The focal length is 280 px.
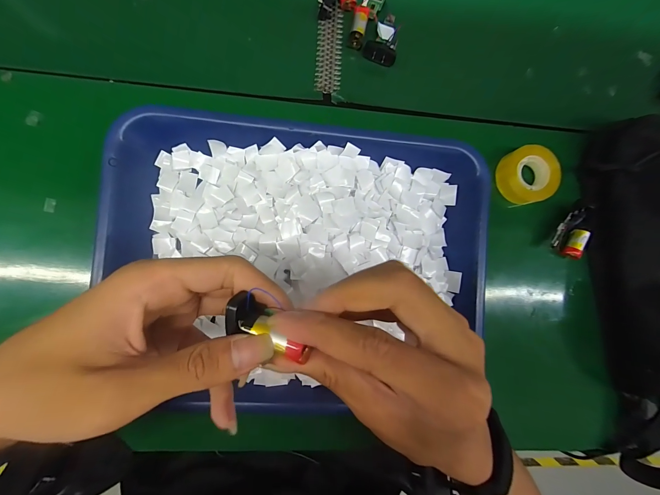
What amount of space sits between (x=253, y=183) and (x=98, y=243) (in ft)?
0.442

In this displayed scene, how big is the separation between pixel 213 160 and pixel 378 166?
0.157 m

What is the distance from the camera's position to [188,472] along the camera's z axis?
0.290 metres

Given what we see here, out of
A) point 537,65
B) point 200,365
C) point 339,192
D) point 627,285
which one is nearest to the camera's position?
point 200,365

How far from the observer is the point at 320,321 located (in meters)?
0.122

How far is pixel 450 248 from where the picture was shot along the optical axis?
11.02 inches

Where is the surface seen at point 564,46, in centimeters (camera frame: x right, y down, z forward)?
(25.7, -22.1, 30.7)

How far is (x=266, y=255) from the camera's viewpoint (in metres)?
0.252

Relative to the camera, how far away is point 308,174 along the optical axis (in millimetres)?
253

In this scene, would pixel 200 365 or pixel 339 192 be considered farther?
pixel 339 192

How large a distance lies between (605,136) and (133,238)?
46.6 centimetres

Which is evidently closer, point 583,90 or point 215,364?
point 215,364

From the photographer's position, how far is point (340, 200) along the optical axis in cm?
25.1

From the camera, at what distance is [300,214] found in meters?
0.250

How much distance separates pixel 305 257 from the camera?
0.808ft

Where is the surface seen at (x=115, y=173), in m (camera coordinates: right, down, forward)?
(-0.178, -0.062, 0.232)

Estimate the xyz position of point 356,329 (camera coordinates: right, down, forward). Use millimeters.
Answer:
(11, 35, 118)

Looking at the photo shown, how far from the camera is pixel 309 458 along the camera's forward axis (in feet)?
1.029

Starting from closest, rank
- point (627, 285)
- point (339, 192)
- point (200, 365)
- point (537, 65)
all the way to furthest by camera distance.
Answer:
point (200, 365), point (339, 192), point (627, 285), point (537, 65)

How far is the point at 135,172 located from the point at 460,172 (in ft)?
0.981

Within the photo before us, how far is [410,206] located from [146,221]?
247 mm

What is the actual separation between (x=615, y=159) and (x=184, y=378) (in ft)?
1.314

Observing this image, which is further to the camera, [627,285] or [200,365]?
[627,285]
